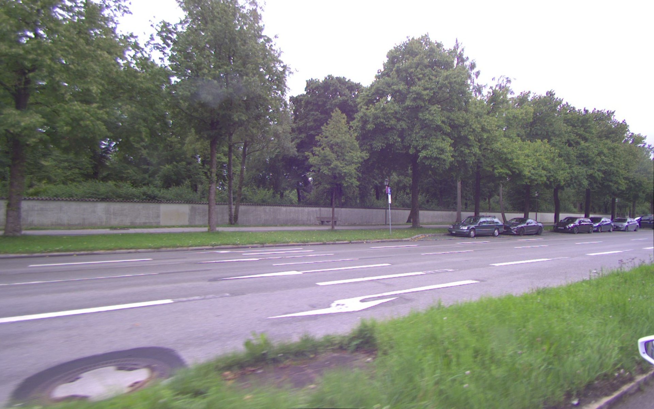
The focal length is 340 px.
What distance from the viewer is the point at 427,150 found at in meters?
21.5

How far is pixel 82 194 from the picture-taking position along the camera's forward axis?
78.8ft

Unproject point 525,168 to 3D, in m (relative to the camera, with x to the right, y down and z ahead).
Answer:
(15.28, -2.88, 26.15)

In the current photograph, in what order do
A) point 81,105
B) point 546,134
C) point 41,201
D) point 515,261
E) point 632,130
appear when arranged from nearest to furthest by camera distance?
point 515,261, point 81,105, point 41,201, point 546,134, point 632,130

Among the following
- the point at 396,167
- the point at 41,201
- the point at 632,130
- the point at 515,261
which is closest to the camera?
the point at 515,261

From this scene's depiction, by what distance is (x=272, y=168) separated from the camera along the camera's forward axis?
37315 millimetres

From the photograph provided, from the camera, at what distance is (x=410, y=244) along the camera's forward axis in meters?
15.4

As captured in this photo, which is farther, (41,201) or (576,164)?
(576,164)

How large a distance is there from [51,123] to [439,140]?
20850 mm

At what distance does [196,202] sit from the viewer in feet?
90.9

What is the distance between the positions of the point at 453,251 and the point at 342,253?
4.18m

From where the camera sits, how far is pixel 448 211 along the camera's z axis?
44794 mm

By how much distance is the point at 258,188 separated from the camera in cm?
3072

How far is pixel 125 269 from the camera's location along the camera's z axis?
8.25m

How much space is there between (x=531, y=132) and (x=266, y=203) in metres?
28.0

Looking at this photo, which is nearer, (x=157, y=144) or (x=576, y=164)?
(x=157, y=144)

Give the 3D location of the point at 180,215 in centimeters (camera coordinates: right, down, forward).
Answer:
(-1204, 63, 2712)

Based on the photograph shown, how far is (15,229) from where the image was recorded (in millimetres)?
13851

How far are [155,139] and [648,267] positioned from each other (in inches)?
703

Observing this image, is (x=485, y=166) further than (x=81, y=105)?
Yes

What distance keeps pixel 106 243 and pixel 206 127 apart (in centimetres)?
747

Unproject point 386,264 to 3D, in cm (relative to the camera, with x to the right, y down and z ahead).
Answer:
(156, 152, 915)

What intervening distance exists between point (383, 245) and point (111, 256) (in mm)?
10197
